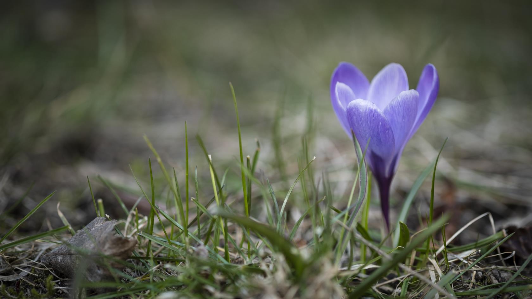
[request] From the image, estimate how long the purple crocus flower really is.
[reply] 8.0 centimetres.
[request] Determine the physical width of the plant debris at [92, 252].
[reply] 2.5 centimetres.
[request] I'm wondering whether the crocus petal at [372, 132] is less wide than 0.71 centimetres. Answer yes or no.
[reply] No.
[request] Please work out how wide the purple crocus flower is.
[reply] 4.6 centimetres.
